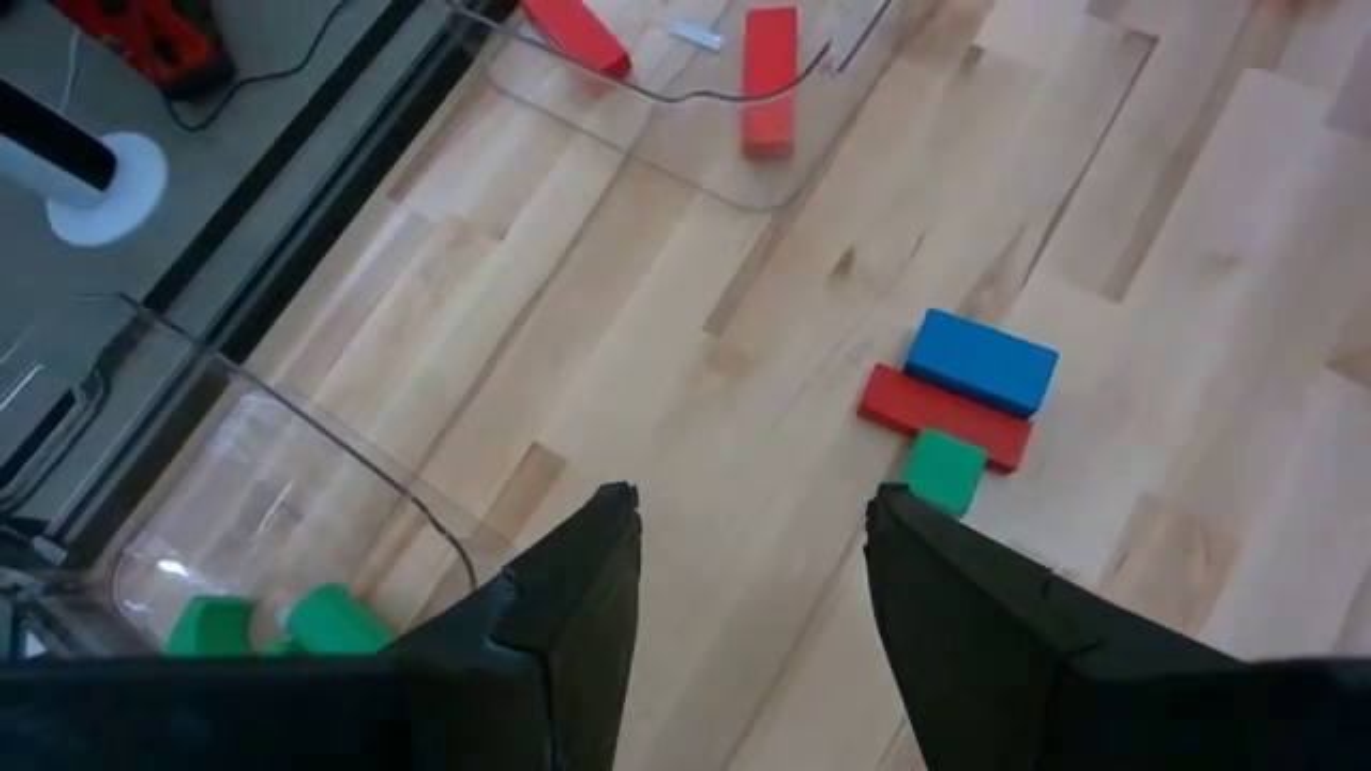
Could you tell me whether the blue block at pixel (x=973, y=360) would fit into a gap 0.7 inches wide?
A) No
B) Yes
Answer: A
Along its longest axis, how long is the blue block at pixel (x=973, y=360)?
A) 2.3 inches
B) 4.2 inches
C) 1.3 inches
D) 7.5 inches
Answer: A
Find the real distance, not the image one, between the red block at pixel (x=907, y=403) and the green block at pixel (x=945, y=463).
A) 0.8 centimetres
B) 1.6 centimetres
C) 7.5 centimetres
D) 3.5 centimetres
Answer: D
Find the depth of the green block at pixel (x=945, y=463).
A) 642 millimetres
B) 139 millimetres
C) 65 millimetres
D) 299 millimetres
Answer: D
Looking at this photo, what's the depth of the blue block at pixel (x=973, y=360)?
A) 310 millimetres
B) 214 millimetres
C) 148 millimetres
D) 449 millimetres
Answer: A
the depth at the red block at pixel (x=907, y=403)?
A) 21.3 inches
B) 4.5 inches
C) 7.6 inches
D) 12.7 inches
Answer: D
